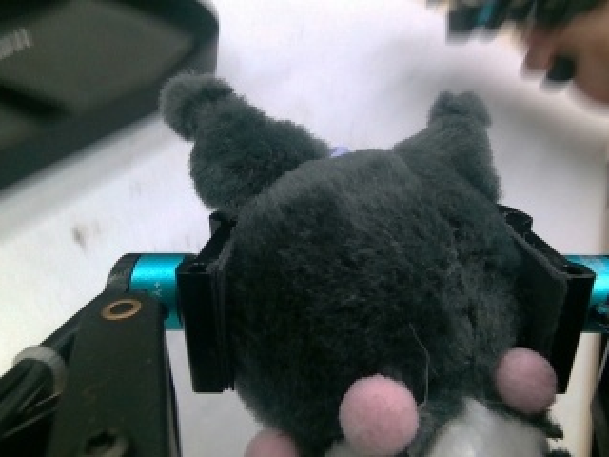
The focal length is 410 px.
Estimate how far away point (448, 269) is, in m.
0.076
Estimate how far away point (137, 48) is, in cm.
30.2
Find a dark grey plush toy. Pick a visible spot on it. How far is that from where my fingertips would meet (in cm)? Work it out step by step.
Where the fingertips would meet: pixel (366, 252), depth ≈ 11.2 cm
Dark grey plush toy: pixel (372, 259), depth ≈ 7.4 cm
Forward = object depth − fingertip depth = 7.4 − 11.2 = -3.8 cm
Right of the fingertips ≈ -0.3 cm
Down from the fingertips ≈ -0.1 cm
Total distance = √(forward² + right² + down²) = √((-3.8)² + (-0.3)² + (-0.1)²) = 3.8 cm
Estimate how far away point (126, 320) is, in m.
0.067
